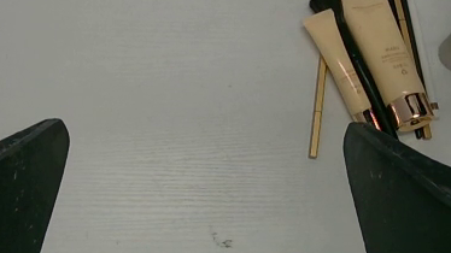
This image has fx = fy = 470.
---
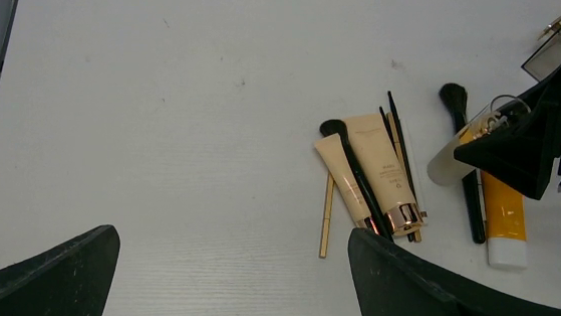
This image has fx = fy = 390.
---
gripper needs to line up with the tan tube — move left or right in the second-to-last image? right
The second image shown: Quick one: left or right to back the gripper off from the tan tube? left
